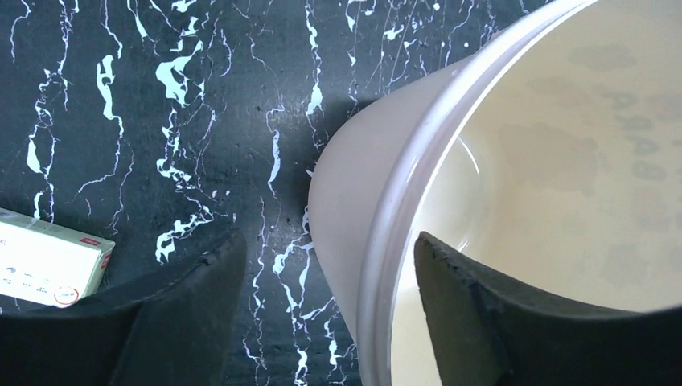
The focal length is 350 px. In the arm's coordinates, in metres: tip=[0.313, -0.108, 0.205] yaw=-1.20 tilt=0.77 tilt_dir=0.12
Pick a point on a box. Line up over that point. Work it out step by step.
Box: at (48, 264)
Where the gripper would land: (284, 188)
Error right in the image ≈ -0.188 m
Error up in the image ≈ -0.051 m
Image right, in the arm's axes = (cos(yaw), sin(yaw)) = (cos(-1.20), sin(-1.20)) = (0.362, -0.932)
Image up, in the arm's axes = (-sin(yaw), cos(yaw)) = (0.932, 0.362)
Move = error right × image right + error up × image up = -0.188 × (0.362, -0.932) + (-0.051) × (0.932, 0.362) = (-0.116, 0.157) m
Goal = tip + move = (0.313, -0.108) + (-0.116, 0.157) = (0.197, 0.049) m
Distance to move = √((-0.116)² + 0.157²) = 0.195 m
Lined up before the move (within 0.02 m)? 0.195 ≥ 0.02, so no
